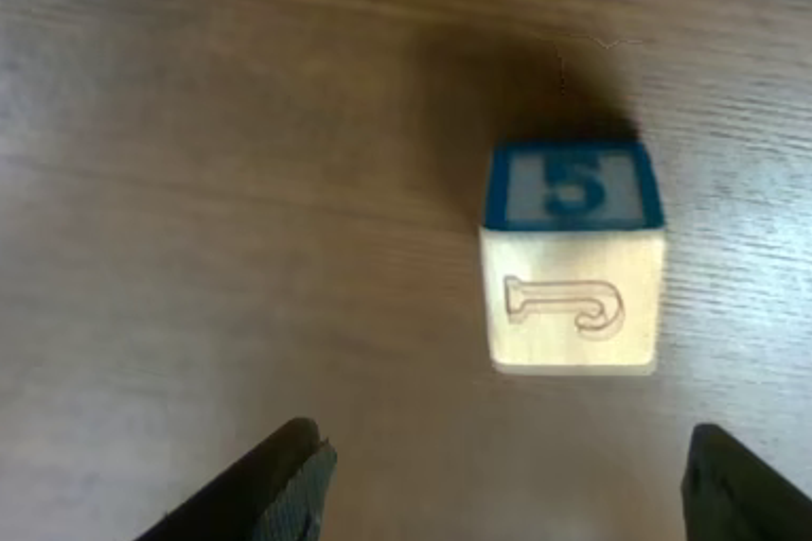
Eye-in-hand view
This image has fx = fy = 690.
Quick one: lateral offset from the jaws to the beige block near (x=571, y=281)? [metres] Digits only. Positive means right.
+0.012

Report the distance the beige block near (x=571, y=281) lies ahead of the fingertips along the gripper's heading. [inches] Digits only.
1.0

